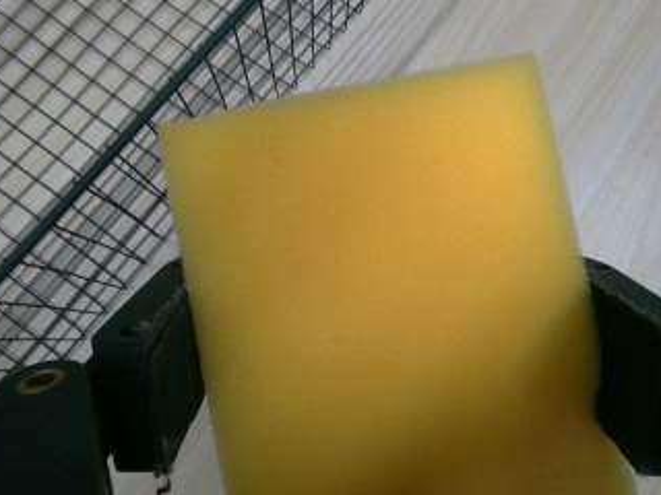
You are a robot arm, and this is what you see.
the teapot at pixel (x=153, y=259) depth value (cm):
Teapot not visible
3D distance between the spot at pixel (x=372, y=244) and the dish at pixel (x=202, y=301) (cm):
Can't see any dish
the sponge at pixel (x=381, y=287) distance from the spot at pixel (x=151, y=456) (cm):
4.4
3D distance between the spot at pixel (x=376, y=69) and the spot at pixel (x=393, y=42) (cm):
1.7
